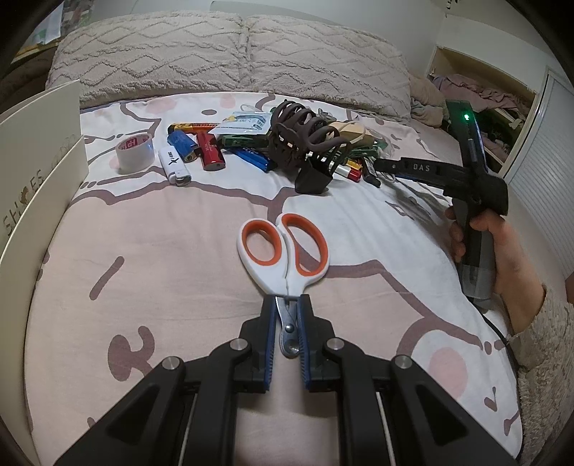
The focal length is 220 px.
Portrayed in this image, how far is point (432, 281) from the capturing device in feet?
0.495

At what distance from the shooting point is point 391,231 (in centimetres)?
18.0

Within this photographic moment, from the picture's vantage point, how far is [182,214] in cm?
15.0

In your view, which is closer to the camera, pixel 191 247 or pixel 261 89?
pixel 191 247

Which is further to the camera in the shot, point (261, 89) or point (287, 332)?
point (261, 89)

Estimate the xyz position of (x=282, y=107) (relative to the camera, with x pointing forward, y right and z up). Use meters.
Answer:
(0.197, -0.002, 0.144)

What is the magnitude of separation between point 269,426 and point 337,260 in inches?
4.28

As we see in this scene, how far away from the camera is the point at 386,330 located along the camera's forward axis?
0.378 feet

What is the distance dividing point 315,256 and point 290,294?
0.036 metres

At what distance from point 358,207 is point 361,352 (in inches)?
5.86

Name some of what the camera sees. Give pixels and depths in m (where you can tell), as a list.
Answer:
- white shoe box (32, 179)
- white lighter (174, 163): 0.184 m
- red lighter (210, 152): 0.206 m
- white tape roll (135, 151): 0.167 m

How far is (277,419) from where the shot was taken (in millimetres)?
78

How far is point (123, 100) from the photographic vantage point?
1.145 feet

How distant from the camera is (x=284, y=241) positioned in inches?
5.68

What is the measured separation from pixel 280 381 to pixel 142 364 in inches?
2.70

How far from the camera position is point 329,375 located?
0.216 feet

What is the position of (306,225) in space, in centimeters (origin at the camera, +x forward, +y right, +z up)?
(15.9, 1.6, 1.5)
